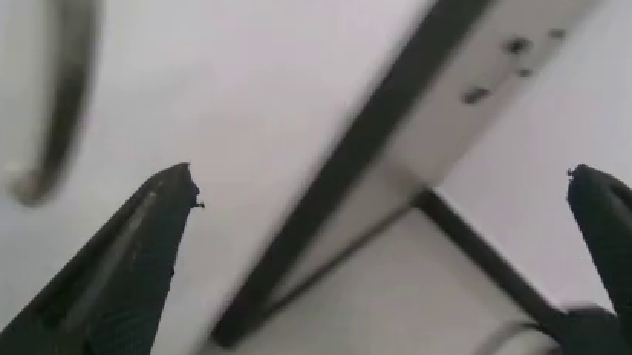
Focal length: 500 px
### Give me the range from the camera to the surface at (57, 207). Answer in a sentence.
The z-distance from the camera to the surface at (57, 207) is 27 cm.

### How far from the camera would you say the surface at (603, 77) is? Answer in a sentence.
The surface at (603, 77) is at a depth of 123 cm.

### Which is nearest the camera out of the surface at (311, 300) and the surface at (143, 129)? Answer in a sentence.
Between the surface at (311, 300) and the surface at (143, 129), the one more in the foreground is the surface at (143, 129).

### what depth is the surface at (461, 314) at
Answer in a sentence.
The camera is separated from the surface at (461, 314) by 137 cm.

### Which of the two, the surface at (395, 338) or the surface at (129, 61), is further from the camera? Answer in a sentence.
Checking the surface at (395, 338) against the surface at (129, 61), the farther from the camera turns out to be the surface at (395, 338).

